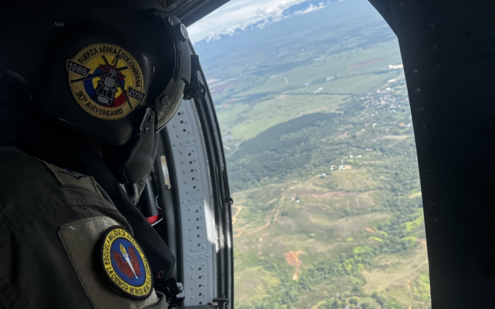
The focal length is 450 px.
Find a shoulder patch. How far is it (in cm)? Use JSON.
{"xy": [125, 264], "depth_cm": 48.4}
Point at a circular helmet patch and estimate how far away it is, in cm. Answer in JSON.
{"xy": [105, 80], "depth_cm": 58.5}
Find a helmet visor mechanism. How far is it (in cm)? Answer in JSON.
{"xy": [178, 73], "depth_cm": 68.6}
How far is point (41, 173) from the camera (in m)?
0.49
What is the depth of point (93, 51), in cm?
57.9
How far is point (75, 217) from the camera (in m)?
0.47
